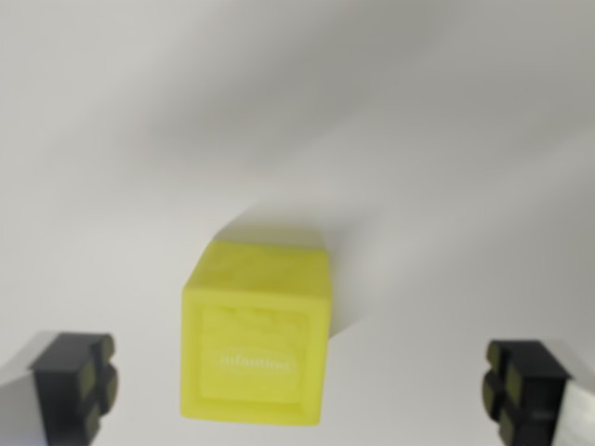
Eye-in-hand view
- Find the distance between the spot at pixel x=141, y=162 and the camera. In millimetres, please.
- Somewhere near 210mm.
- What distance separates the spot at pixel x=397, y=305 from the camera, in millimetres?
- It's roughly 228mm from the lens.
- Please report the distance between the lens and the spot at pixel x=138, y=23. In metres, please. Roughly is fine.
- 0.19m, roughly.
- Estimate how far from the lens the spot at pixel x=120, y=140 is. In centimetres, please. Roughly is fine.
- It's 21cm away.
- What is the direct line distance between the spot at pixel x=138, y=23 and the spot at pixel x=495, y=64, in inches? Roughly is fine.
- It's about 6in.
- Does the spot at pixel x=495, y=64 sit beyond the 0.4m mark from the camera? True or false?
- False.
